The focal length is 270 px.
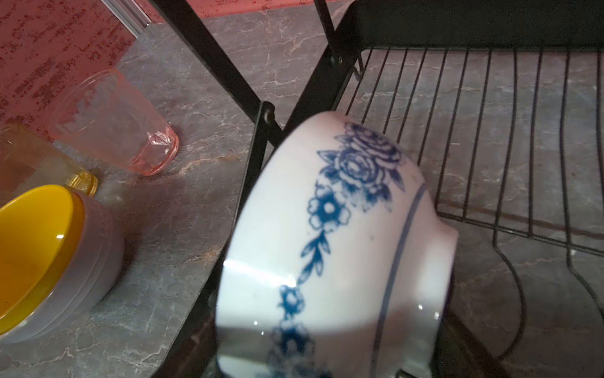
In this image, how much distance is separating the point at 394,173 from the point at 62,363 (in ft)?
1.103

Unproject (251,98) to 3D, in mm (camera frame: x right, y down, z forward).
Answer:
(-26, -45, 141)

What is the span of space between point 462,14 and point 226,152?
256mm

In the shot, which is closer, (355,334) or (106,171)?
(355,334)

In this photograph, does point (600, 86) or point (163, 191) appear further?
point (163, 191)

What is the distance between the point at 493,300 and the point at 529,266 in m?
0.030

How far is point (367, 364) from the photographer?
0.079 m

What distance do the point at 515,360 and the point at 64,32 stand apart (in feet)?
2.369

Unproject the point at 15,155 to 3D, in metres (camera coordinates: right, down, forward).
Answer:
(-0.284, -0.033, 0.291)

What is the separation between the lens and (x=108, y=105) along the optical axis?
10.06 inches

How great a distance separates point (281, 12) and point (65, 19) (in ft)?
1.295

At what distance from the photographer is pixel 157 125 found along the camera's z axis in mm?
311

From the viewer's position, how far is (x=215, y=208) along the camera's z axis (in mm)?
279

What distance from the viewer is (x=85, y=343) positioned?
10.59 inches

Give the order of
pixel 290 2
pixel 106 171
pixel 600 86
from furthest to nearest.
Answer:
1. pixel 290 2
2. pixel 106 171
3. pixel 600 86

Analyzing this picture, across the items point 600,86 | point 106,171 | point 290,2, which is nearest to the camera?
point 600,86

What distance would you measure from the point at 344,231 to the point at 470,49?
0.225 metres

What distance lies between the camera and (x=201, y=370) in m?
0.080

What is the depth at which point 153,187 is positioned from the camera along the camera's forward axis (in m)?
0.327

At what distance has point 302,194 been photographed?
3.07 inches

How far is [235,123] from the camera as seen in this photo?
324mm

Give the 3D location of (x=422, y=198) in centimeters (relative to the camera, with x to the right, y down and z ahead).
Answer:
(4.1, 0.3, 8.8)
